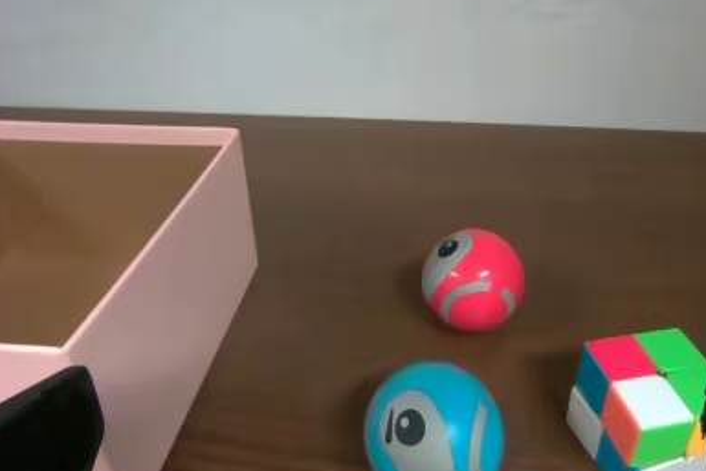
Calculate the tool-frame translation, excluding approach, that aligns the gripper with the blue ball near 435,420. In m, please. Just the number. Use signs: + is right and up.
(0.018, -0.112)
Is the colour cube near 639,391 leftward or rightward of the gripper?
right
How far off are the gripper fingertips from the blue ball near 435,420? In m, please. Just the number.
0.153
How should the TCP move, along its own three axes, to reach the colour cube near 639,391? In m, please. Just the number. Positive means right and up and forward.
(0.107, -0.115, 0.121)
